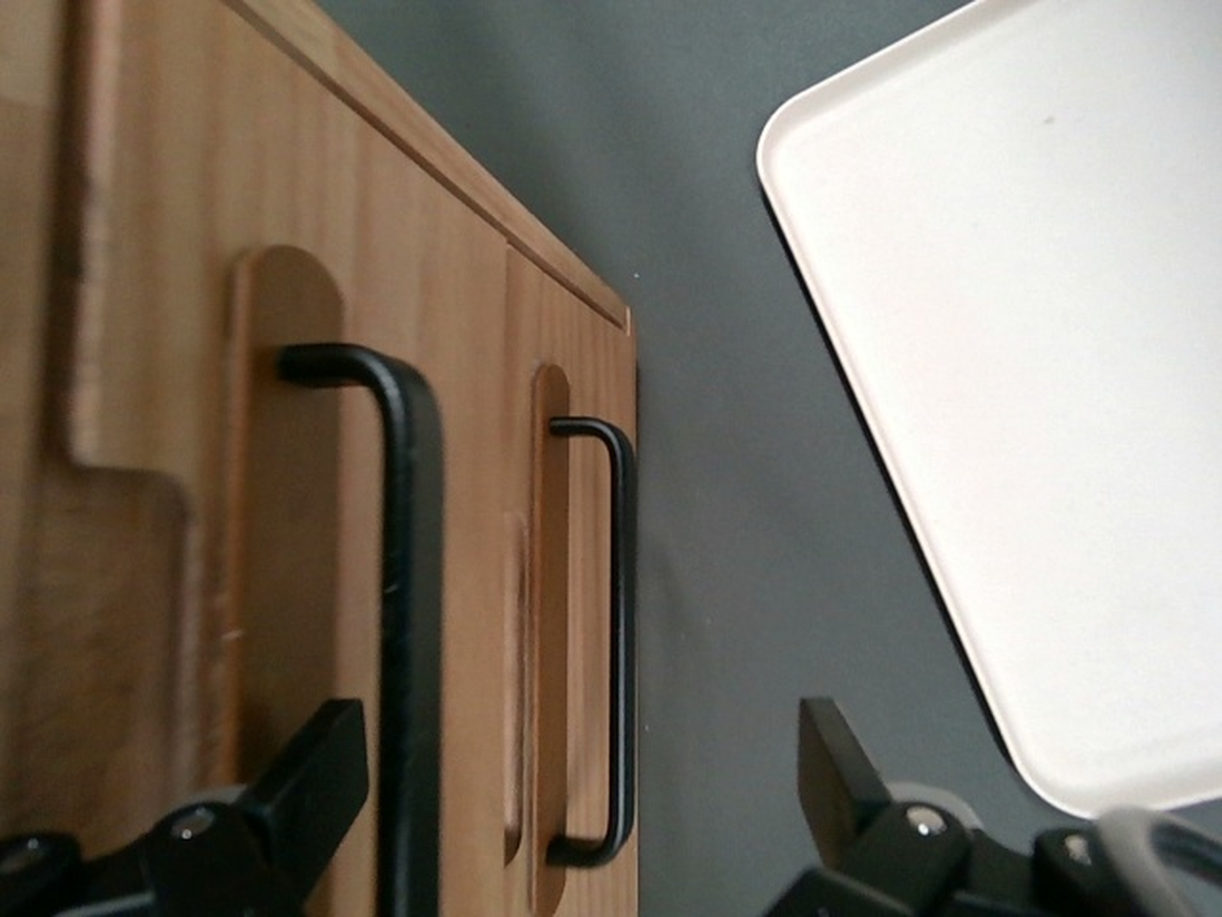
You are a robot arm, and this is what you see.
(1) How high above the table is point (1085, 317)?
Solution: about 0 mm
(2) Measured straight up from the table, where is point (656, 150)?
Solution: about 0 mm
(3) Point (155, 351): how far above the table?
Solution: about 308 mm
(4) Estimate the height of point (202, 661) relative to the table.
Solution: about 297 mm
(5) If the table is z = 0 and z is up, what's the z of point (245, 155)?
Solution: about 291 mm
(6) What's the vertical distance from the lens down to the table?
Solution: about 398 mm
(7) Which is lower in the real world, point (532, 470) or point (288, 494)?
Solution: point (532, 470)
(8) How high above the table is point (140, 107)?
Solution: about 311 mm
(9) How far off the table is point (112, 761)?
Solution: about 311 mm
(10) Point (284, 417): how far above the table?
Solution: about 281 mm
